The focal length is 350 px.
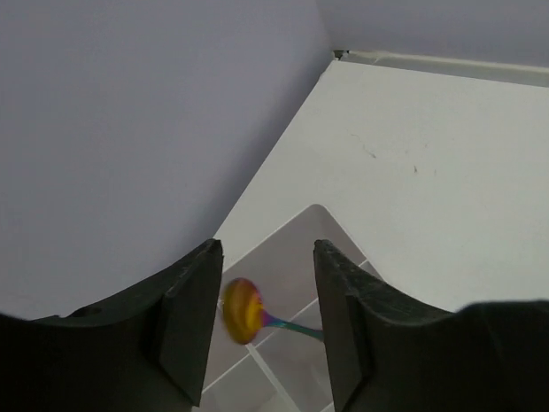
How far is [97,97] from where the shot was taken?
0.302 meters

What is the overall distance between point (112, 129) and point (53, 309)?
0.182 metres

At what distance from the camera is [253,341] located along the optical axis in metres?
0.221

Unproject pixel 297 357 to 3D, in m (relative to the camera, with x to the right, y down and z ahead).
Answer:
(0.016, 0.107, 0.242)

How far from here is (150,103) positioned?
1.116 ft

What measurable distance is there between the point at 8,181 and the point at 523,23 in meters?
0.505

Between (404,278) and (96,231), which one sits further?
(96,231)

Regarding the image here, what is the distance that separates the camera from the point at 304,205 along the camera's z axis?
15.72 inches

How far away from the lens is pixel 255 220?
41.7 cm

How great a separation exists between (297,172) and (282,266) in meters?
0.190

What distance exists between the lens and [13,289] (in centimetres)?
30.1

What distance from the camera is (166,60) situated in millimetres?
338

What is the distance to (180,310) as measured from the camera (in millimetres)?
93

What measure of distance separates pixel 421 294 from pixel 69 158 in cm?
33.0

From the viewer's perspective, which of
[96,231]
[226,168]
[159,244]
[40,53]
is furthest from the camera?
[226,168]

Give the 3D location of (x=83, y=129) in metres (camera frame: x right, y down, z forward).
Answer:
(-0.166, -0.066, 0.301)

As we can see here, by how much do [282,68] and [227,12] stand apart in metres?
0.112

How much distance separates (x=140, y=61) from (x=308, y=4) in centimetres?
26.2

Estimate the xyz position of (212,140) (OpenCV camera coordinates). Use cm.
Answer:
(-7.3, -7.8, 41.3)

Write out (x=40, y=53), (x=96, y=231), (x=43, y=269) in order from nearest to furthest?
(x=40, y=53) → (x=43, y=269) → (x=96, y=231)

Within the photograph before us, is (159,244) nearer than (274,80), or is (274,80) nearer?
(159,244)

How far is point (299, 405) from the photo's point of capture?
211mm
